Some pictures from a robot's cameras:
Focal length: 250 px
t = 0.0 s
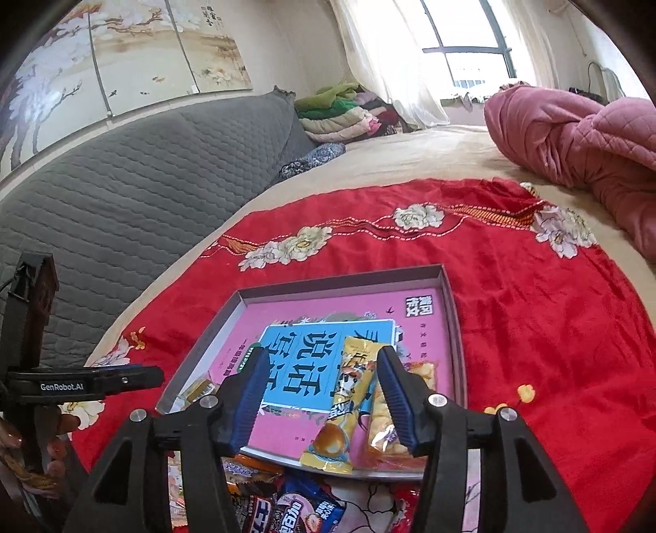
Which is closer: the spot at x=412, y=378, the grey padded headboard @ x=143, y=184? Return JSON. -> {"result": "spot at x=412, y=378"}
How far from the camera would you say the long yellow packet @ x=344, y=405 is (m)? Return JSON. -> {"result_m": 0.17}
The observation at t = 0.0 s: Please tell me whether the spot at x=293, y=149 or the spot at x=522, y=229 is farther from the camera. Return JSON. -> {"result": "spot at x=293, y=149"}
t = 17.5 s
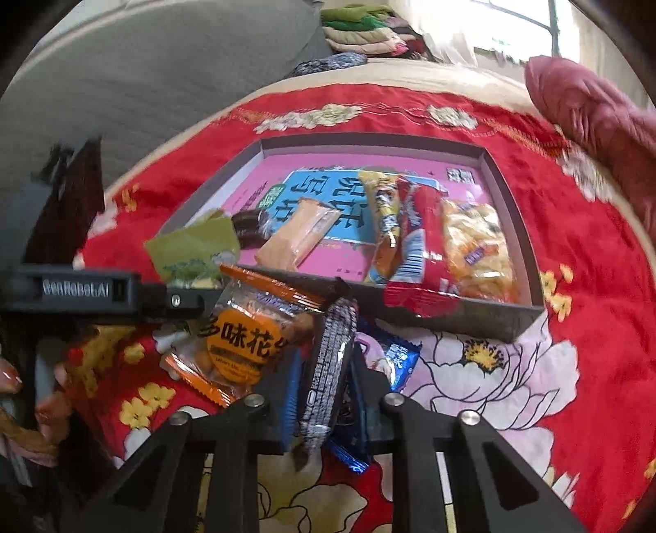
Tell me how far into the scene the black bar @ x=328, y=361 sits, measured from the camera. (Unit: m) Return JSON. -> {"result_m": 0.10}
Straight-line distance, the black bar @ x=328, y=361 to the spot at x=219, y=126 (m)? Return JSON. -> {"result_m": 0.58}
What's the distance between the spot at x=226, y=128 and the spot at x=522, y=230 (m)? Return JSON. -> {"result_m": 0.55}
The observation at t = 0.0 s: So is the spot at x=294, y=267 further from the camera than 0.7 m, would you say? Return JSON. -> {"result": false}
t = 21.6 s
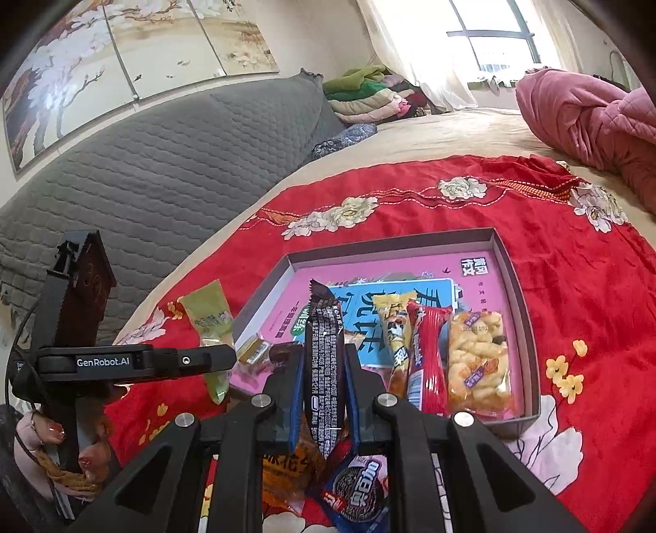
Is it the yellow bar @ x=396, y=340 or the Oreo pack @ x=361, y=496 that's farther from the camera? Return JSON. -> {"result": "yellow bar"}
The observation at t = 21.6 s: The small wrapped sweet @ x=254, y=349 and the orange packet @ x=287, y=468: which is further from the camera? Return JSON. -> {"result": "small wrapped sweet"}
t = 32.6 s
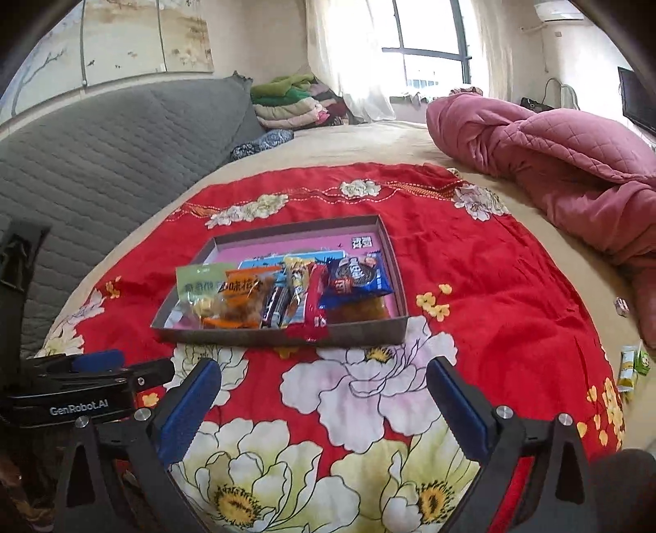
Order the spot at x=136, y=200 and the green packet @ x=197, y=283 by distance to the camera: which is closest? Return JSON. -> {"result": "green packet @ x=197, y=283"}
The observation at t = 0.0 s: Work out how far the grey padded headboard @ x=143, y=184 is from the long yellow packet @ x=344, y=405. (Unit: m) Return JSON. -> {"result_m": 0.89}
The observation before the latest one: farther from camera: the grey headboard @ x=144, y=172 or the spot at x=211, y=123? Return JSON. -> {"result": "spot at x=211, y=123"}
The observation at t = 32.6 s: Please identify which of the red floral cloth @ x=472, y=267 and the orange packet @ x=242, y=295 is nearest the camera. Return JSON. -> {"result": "orange packet"}
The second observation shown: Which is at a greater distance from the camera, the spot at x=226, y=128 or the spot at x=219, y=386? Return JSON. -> {"result": "spot at x=226, y=128"}
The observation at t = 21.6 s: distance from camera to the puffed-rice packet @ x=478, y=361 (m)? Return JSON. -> {"result_m": 0.14}
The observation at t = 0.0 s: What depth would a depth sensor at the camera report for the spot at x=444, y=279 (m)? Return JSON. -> {"result_m": 0.25}
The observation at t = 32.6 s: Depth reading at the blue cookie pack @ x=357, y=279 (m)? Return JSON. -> {"result_m": 0.23}
